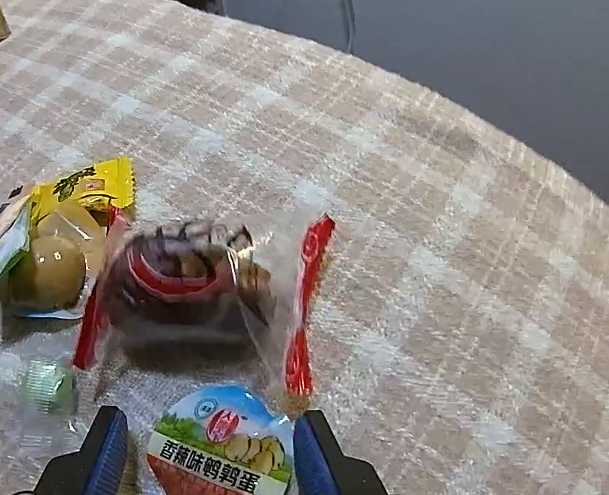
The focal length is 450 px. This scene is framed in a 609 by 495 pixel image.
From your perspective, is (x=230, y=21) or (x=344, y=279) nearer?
(x=344, y=279)

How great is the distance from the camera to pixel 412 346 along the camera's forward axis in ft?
0.449

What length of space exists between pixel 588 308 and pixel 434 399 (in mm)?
81

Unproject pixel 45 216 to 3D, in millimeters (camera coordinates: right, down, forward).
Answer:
(-93, -14, 142)

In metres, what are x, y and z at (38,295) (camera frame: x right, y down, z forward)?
(-0.085, 0.014, 0.124)

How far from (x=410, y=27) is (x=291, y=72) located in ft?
1.501

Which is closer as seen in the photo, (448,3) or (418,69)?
(448,3)

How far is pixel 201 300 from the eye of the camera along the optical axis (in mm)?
106

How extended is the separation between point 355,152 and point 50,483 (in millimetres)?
155

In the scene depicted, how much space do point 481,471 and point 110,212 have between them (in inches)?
5.95

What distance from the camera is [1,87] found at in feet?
0.645

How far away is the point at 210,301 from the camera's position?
107 millimetres

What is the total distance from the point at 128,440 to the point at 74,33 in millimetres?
235

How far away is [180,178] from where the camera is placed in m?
0.164

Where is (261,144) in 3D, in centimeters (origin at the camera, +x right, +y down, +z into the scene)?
(-1.6, -4.1, 17.5)

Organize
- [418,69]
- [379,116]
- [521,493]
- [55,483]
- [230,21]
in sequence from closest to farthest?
[55,483] → [521,493] → [379,116] → [230,21] → [418,69]

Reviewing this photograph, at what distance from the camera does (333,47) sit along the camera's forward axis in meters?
0.668

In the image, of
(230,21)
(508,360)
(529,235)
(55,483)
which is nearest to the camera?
(55,483)

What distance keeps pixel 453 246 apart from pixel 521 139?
52.8 centimetres

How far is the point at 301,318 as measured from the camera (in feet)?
0.437

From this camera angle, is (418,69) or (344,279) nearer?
(344,279)

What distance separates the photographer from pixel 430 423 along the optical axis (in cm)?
12.4

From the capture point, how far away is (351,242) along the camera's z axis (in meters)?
0.155
